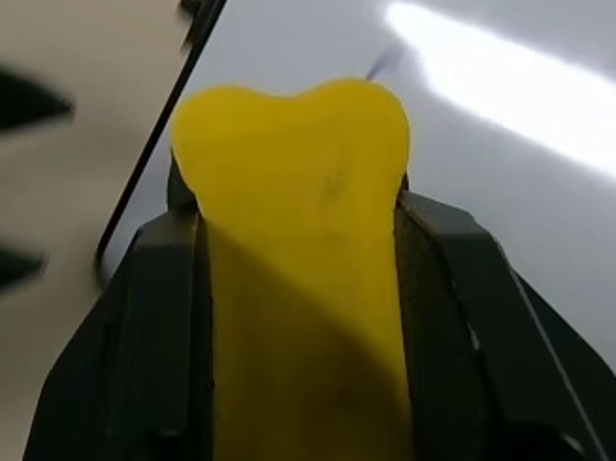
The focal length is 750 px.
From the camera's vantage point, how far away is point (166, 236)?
86 mm

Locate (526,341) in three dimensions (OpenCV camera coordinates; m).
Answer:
(0.019, 0.010, 0.070)

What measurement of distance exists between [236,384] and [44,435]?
0.029 metres

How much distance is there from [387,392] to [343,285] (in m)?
0.013

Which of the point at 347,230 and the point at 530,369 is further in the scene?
the point at 347,230

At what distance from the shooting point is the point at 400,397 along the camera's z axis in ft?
0.293

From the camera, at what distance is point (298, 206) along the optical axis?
0.095m

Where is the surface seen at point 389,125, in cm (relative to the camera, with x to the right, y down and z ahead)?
(1.1, -1.4, 10.0)

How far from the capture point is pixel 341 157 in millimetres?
97

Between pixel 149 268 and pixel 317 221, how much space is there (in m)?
0.025

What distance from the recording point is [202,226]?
93 millimetres

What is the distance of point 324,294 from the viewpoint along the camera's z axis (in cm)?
9.2

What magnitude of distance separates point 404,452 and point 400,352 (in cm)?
1.1

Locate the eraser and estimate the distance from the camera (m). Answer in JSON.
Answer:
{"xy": [289, 273], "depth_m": 0.093}

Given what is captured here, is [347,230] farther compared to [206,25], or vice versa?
[206,25]

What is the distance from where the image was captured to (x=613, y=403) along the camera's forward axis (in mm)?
68

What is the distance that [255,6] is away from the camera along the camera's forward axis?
0.262 meters

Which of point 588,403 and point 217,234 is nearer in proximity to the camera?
point 588,403
